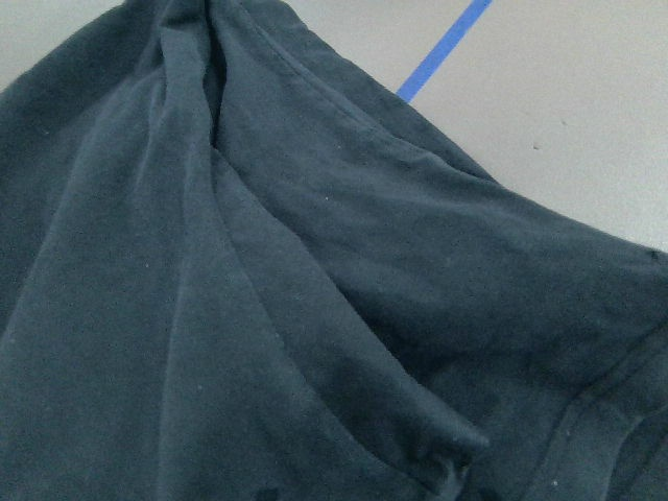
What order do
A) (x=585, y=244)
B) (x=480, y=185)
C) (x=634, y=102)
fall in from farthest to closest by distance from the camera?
(x=634, y=102)
(x=480, y=185)
(x=585, y=244)

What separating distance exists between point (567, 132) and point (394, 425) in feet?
0.560

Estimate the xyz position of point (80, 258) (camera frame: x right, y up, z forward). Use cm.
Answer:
(-10.1, -0.4, 19.2)

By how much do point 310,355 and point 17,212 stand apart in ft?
0.527

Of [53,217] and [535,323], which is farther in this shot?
[53,217]

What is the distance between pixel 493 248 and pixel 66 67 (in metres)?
0.228

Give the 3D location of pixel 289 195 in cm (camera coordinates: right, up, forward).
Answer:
(-2.0, 2.4, 21.4)

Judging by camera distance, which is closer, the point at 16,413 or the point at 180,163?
the point at 16,413

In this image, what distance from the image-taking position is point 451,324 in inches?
6.56

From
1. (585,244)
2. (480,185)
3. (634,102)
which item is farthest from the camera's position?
(634,102)

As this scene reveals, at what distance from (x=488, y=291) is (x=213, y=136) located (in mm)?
145

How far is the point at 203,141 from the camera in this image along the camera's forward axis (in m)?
0.204

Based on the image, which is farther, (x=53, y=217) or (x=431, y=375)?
(x=53, y=217)

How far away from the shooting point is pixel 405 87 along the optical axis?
10.38 inches

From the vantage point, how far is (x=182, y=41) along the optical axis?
0.796 ft

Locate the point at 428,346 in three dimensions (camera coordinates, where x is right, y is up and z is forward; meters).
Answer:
(0.033, -0.035, 0.172)

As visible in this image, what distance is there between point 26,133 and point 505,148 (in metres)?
0.236

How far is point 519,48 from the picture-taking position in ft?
0.873

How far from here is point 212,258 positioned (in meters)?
0.178

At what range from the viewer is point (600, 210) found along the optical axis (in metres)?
0.219

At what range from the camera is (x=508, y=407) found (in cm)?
17.2

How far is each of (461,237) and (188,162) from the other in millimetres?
114

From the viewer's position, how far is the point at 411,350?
174mm
